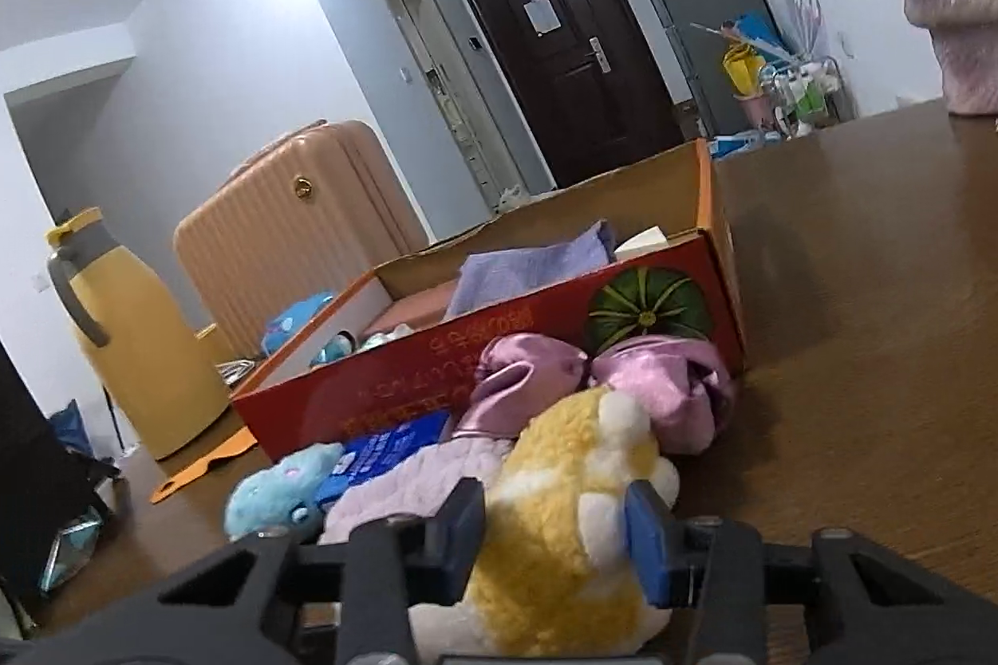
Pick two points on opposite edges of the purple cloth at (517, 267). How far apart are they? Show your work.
Physical span: about 12.8 cm
Endpoints: (454, 288), (614, 237)
Span in pixels = sqrt((614 - 454)^2 + (288 - 237)^2) = 168 px
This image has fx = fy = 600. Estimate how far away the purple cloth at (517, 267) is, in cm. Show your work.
Depth = focal length * physical span / span in pixels = 600 * 12.8 / 168 = 45.7 cm
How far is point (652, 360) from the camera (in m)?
0.222
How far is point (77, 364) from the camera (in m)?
2.146
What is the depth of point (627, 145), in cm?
456.9
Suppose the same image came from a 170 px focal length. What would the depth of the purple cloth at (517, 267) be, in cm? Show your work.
Depth = focal length * physical span / span in pixels = 170 * 12.8 / 168 = 13.0 cm
